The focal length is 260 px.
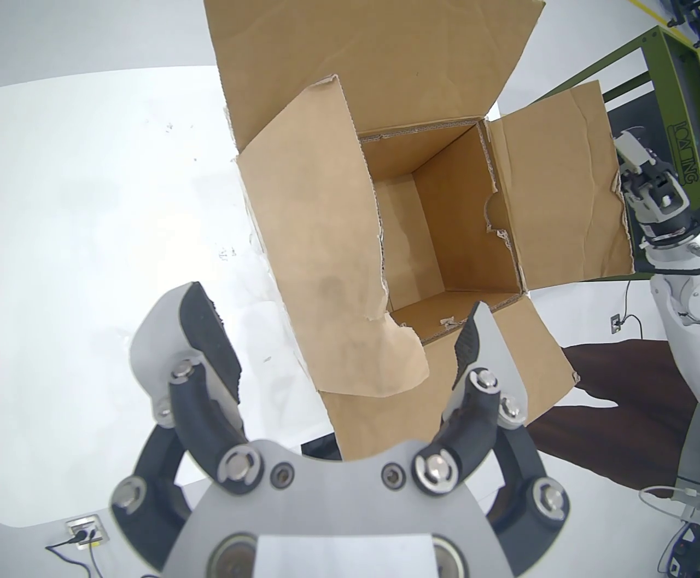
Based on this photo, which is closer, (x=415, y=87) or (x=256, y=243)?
(x=415, y=87)

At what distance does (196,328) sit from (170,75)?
456 mm

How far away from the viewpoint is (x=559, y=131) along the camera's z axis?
28.7cm

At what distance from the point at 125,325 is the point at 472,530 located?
428mm

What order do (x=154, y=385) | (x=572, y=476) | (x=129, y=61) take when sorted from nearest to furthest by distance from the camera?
(x=154, y=385) → (x=129, y=61) → (x=572, y=476)

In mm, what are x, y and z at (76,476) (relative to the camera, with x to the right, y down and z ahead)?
(-358, 251, 317)

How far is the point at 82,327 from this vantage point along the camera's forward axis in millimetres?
322

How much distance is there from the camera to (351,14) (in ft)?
0.581

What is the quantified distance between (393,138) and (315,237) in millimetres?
177

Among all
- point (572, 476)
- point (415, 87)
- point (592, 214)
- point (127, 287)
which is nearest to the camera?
point (415, 87)

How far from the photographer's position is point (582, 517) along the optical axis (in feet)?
5.244

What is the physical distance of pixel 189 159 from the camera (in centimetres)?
36.1

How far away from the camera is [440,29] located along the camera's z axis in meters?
0.207

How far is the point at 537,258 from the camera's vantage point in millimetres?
331

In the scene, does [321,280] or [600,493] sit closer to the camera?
[321,280]

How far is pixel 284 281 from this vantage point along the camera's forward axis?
0.795 feet

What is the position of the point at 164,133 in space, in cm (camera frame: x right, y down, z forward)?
(-24.7, -22.1, 35.0)

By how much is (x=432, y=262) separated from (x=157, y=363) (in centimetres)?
45.6

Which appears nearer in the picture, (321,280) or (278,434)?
(321,280)

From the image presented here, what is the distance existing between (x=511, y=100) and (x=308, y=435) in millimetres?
1959

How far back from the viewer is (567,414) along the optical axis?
75.7cm

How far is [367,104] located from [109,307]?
1.306ft

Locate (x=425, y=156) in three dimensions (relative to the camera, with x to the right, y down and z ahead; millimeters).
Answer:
(128, -202, 385)
